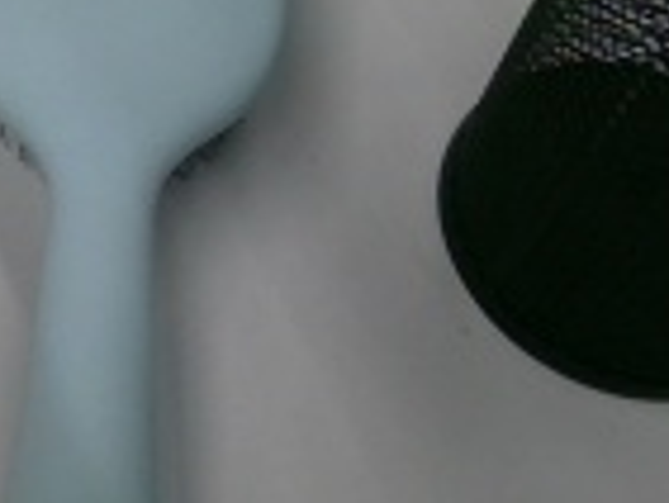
camera depth of the hairbrush near (x=111, y=121): 194 mm
